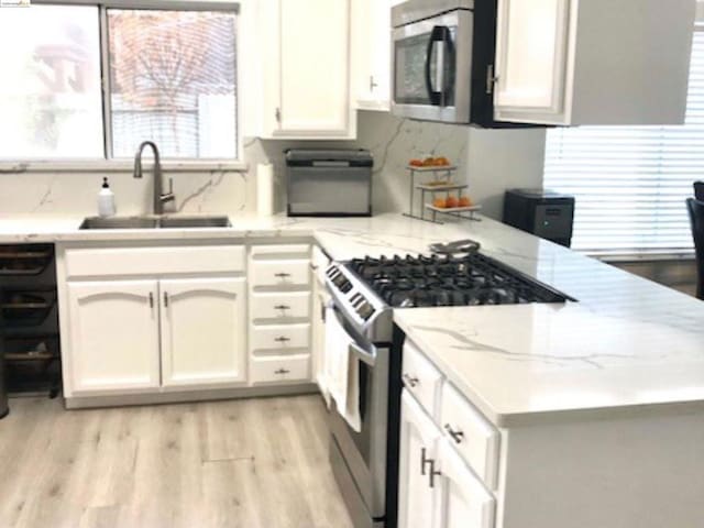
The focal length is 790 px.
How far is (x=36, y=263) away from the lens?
3.72m

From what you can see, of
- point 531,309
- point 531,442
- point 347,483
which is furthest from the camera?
point 347,483

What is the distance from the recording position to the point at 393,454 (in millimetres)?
2428

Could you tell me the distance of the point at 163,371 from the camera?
3742mm

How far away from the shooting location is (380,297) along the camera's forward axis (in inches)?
97.6

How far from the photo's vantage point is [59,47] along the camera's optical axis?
4004 mm

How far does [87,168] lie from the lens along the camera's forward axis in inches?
160

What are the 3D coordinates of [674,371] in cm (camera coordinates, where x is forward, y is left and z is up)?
(183, -75, -25)

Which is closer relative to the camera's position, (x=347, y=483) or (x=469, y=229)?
(x=347, y=483)

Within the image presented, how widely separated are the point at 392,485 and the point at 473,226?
1.79m

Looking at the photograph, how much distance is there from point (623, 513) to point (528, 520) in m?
0.23

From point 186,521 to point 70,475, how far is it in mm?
623

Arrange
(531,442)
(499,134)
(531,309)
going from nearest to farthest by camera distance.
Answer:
(531,442)
(531,309)
(499,134)

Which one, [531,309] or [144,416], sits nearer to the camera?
[531,309]

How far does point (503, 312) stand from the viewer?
91.0 inches

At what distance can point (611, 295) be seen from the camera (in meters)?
2.57

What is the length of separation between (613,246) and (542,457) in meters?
3.55

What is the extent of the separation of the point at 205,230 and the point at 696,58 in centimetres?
327

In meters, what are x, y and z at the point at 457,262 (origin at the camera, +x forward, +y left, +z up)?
(3.00, -0.40, 0.01)

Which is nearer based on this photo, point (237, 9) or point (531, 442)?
point (531, 442)

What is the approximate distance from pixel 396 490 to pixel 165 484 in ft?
3.55

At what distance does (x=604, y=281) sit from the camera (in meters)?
2.79

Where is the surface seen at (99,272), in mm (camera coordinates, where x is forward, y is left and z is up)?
(3588, 1149, -38)
